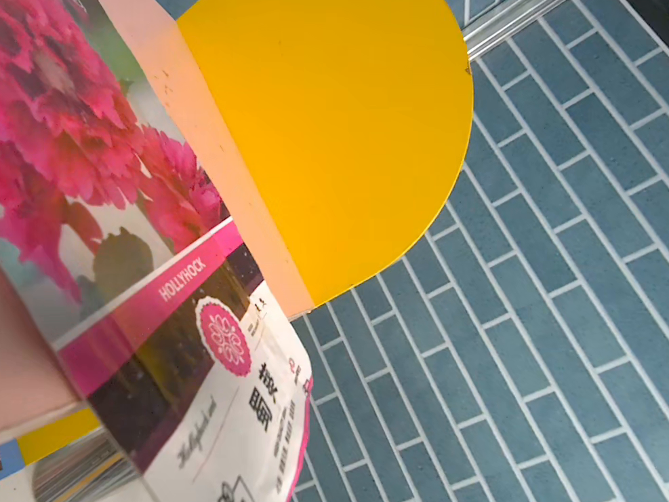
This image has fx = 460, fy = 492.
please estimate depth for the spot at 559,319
Roughly 61.5 cm
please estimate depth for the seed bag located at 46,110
Roughly 10.3 cm
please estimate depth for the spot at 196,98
Roughly 23.9 cm
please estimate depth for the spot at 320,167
Roughly 27.2 cm
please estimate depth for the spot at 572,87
Roughly 65.2 cm
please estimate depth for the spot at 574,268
Roughly 62.0 cm
